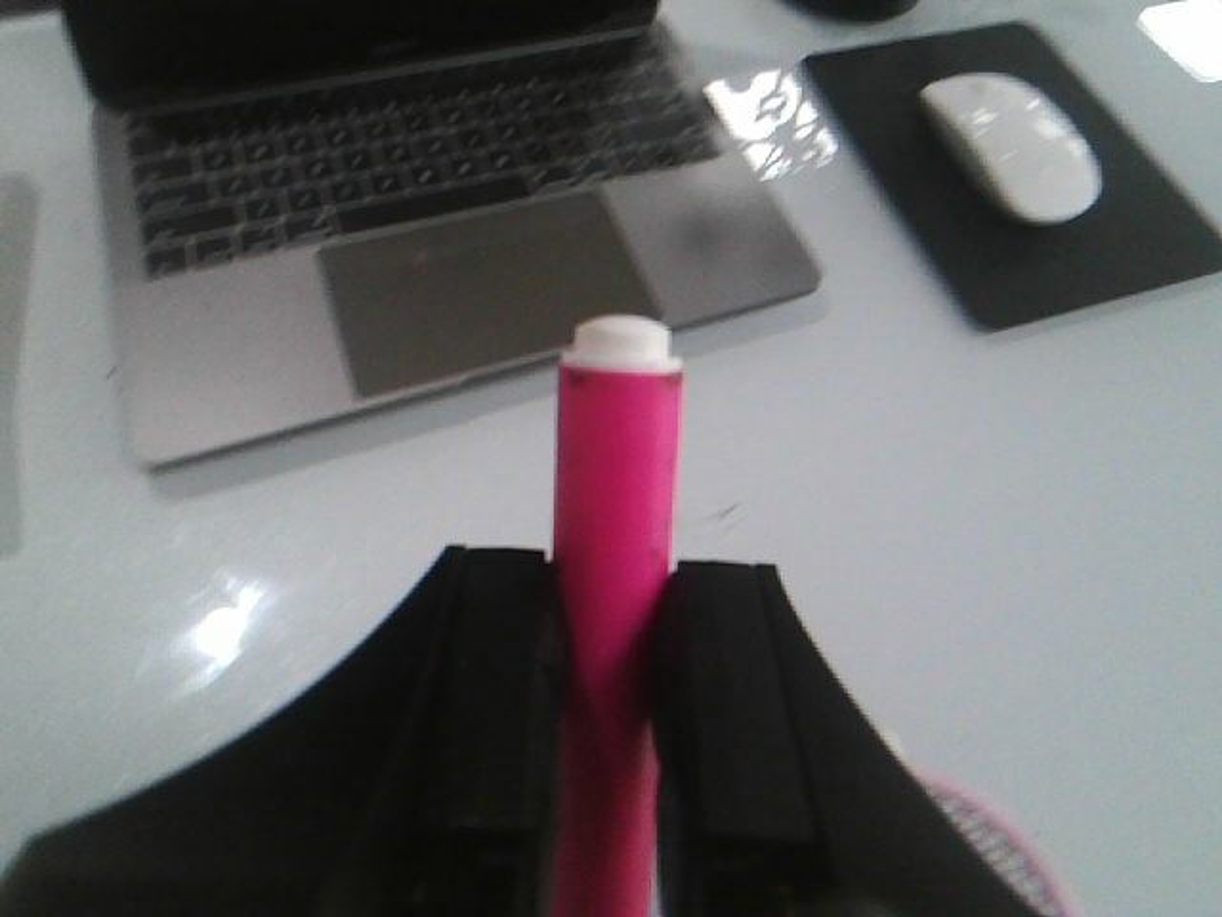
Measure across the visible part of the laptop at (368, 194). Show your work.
Real size ~ 30.1 cm
Edge pixels: (106, 234), (730, 139)
Apparent size = sqrt((730 - 106)**2 + (234 - 139)**2) = 631 px
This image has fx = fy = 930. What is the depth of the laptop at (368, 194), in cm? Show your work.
Depth = focal length * real size / apparent size = 930 * 30.1 / 631 = 44.4 cm
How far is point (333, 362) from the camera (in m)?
0.388
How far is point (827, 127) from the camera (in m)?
0.518
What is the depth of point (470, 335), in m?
0.403
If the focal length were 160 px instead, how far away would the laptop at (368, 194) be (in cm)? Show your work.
Depth = focal length * real size / apparent size = 160 * 30.1 / 631 = 7.6 cm
